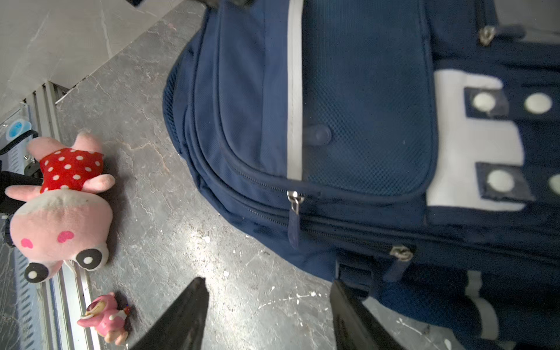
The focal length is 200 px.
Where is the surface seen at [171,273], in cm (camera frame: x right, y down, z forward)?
(-13.7, 13.0, 27.6)

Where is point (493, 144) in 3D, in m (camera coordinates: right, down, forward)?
(0.154, -0.020, 0.134)

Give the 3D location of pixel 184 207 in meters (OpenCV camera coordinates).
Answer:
(-0.130, 0.047, 0.302)

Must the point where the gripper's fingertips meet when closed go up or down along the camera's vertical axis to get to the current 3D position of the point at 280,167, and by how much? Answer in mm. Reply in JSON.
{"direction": "up", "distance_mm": 55}

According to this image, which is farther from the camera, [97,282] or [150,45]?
[150,45]

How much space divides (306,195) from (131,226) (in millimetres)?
314

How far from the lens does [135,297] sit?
27.9 cm

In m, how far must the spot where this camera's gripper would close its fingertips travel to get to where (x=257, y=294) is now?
0.174

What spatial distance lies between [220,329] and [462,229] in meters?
0.262

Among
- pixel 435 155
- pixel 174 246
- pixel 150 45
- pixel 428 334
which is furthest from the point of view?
pixel 150 45

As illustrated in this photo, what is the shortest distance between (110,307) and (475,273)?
39.5 cm

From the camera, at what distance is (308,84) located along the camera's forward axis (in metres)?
0.138

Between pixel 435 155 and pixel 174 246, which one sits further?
pixel 174 246

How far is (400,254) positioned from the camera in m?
0.135

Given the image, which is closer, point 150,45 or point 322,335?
point 322,335

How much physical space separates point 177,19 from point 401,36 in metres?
0.489

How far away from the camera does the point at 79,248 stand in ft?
0.900

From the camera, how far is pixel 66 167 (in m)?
0.302

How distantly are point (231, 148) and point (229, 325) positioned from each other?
220 millimetres

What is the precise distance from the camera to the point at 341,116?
0.440ft

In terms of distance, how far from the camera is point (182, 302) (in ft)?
0.249

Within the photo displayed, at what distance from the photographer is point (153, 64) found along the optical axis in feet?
1.378

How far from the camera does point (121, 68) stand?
442 millimetres

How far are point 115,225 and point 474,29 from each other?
0.498 m

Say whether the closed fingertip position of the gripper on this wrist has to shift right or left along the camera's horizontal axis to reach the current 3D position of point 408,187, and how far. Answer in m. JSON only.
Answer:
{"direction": "right", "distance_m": 0.088}

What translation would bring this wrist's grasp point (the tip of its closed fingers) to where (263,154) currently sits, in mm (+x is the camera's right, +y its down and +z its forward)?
(-3, -63, 36)

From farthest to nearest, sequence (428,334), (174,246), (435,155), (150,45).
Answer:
(150,45), (174,246), (428,334), (435,155)
